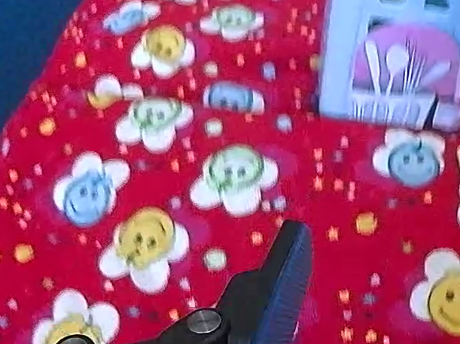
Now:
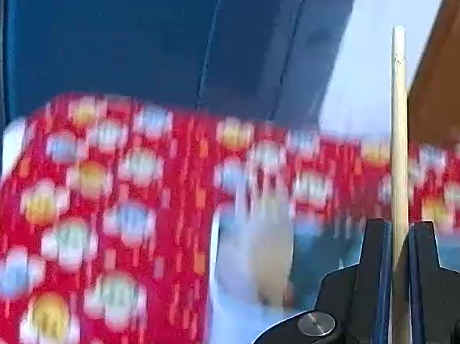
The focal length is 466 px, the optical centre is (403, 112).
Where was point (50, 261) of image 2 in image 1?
[165, 2]
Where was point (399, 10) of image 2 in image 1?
out of view
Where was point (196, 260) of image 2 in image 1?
out of view
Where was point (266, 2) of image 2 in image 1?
out of view
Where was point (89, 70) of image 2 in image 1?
out of view
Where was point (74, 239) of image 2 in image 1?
out of view
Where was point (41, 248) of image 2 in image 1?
out of view
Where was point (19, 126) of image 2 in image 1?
out of view
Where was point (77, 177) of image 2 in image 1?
out of view
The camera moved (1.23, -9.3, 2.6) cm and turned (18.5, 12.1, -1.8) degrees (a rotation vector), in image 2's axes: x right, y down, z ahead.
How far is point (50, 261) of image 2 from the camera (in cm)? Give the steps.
Same point in image 1: (165, 2)
Lens distortion: too large to triangulate
Depth by eye: about 23.1 cm
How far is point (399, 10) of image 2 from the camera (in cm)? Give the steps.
Same point in image 1: out of view, so can't triangulate
Depth by eye: about 155.9 cm
